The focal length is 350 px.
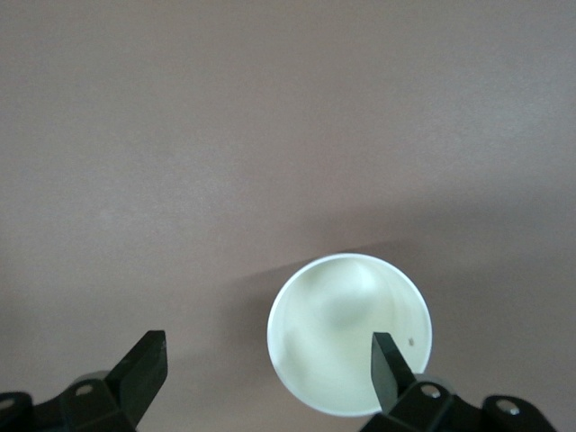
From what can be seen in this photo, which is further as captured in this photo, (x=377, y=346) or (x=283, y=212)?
(x=283, y=212)

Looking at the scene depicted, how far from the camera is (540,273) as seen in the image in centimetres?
24.0

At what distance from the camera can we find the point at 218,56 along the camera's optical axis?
9.57 inches

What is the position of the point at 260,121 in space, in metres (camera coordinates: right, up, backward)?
(-0.021, 0.069, -0.243)

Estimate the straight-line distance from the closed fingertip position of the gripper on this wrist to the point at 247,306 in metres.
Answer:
0.09

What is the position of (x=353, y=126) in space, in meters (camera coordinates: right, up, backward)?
(0.043, 0.065, -0.241)

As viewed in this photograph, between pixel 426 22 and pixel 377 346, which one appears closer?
pixel 377 346

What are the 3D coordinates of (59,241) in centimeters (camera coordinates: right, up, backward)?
(-16.6, -1.6, -24.9)

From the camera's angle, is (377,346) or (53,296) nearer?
(377,346)

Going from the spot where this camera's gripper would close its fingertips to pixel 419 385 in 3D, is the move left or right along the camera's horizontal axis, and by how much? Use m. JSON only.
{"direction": "right", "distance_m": 0.050}

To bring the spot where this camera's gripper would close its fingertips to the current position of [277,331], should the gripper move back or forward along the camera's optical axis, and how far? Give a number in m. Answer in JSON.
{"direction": "forward", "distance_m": 0.025}

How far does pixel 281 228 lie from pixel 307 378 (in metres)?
0.10

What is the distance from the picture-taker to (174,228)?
0.25 meters

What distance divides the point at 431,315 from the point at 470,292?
0.103 feet

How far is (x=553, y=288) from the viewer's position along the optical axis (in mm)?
240

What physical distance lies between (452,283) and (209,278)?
0.17m

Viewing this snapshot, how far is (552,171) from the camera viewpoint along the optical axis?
238 mm

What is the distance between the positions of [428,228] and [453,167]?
45 mm

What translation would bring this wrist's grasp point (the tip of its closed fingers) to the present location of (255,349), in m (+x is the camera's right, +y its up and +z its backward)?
(-0.015, -0.030, -0.083)

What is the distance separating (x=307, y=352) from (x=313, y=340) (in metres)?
0.01

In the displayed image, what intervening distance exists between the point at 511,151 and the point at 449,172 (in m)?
0.04

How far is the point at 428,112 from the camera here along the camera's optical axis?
24.0 cm

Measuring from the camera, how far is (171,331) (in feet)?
0.81

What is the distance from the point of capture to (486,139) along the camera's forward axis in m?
0.24

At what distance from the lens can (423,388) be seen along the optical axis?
106 mm
